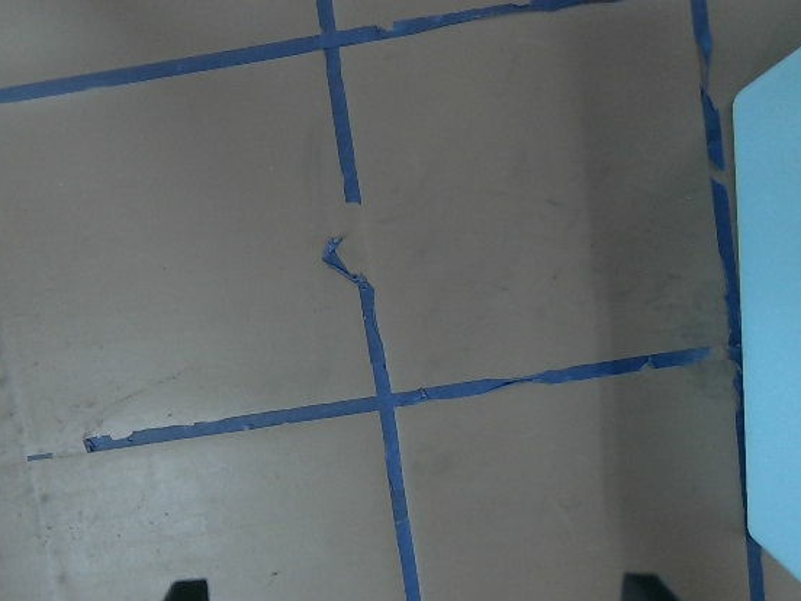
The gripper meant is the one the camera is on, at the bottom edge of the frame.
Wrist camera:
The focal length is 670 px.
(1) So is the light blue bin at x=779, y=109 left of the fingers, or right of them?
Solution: right
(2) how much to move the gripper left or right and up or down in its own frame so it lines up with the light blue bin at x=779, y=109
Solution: right: 23.0 cm and up: 17.5 cm
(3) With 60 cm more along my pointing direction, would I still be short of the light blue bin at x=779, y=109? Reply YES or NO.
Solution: NO
